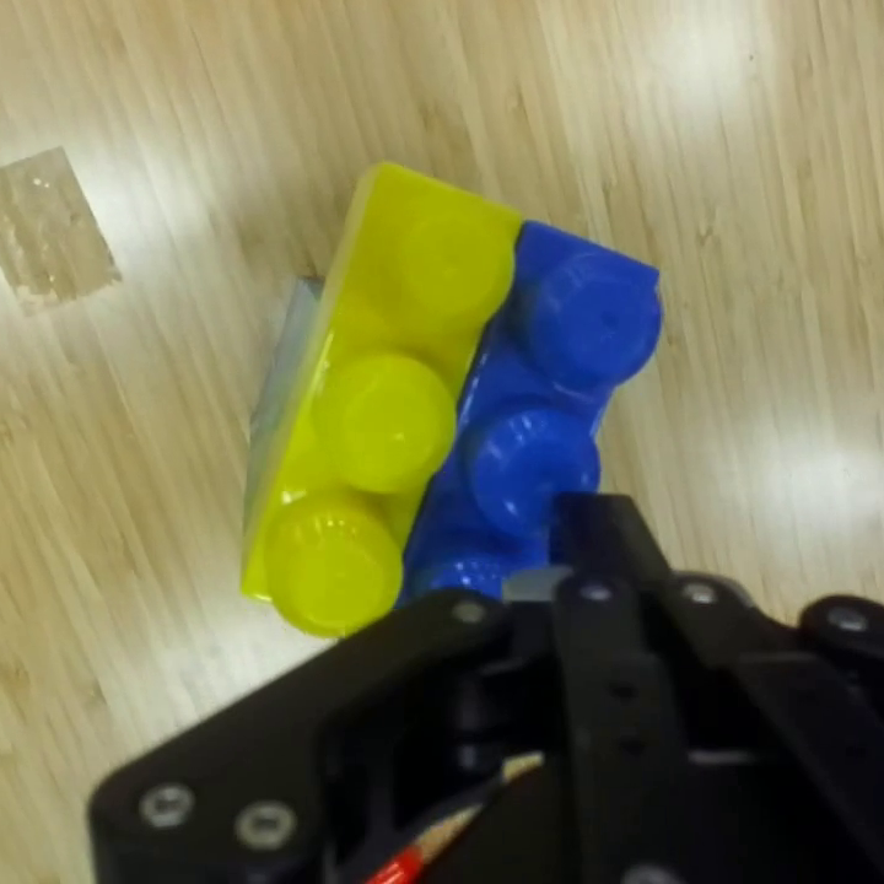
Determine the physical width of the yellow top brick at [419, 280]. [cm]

roughly 3.5 centimeters

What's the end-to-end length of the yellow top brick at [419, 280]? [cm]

roughly 8.7 centimeters

